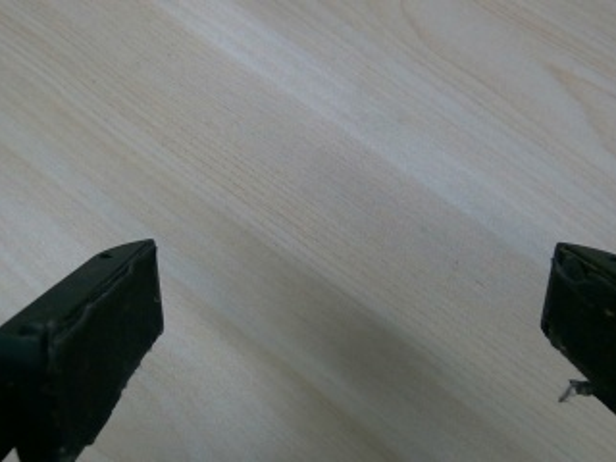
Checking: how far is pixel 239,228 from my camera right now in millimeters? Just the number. 154
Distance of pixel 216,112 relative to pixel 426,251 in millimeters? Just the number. 96
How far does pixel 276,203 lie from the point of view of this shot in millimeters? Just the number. 156
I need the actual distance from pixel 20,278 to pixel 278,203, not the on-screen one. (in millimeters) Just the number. 99
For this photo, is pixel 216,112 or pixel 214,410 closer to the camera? pixel 214,410
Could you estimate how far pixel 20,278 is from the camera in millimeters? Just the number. 154
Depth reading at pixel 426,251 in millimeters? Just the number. 150
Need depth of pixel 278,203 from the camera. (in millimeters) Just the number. 156
